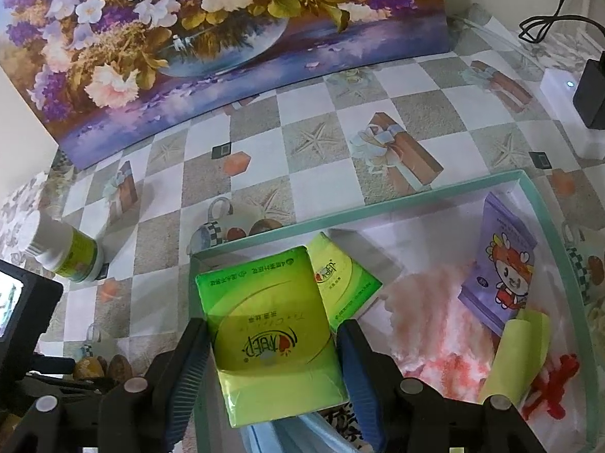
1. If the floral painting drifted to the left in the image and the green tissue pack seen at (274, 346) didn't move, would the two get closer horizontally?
no
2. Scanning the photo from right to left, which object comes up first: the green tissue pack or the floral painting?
the green tissue pack
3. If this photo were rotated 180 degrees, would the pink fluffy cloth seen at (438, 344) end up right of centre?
no
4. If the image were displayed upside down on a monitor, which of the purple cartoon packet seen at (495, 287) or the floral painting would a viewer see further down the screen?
the floral painting
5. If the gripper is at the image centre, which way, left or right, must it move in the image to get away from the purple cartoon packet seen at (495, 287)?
left
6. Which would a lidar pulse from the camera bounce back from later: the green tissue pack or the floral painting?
the floral painting
